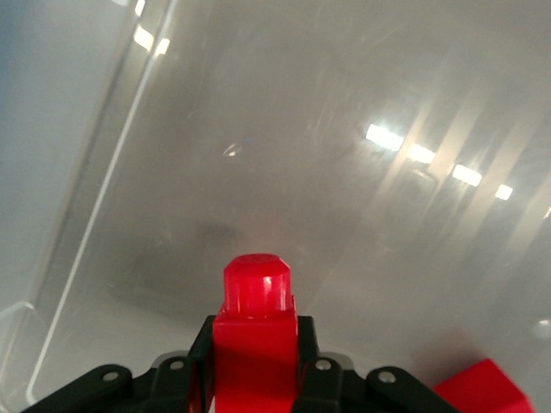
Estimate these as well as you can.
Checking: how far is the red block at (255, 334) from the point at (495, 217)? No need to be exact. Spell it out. fourteen centimetres
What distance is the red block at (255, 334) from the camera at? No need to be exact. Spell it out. thirteen centimetres
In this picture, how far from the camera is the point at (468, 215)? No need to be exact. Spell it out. nineteen centimetres
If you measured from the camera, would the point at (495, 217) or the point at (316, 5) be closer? the point at (316, 5)
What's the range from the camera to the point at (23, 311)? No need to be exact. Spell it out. nineteen centimetres
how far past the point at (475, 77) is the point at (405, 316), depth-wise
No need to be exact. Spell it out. three centimetres
